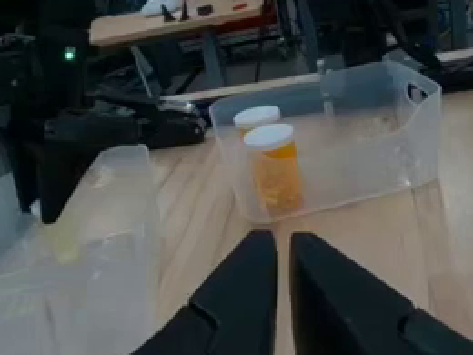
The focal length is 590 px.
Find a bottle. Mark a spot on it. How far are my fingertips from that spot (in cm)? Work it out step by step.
Where the fingertips would meet: pixel (291, 264), depth ~ 11.0 cm
Bottle: pixel (275, 168), depth ~ 50.9 cm
Ahead = object depth - fingertip depth = 50.9 - 11.0 = 39.9 cm
Right of the fingertips ~ 2.3 cm
Down from the fingertips ~ -1.3 cm
Total distance = sqrt(ahead**2 + right**2 + down**2) = sqrt(39.9**2 + 2.3**2 + (-1.3)**2) = 40.0 cm
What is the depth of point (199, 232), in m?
0.535
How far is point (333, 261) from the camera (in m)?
0.090
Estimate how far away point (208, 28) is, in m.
2.315
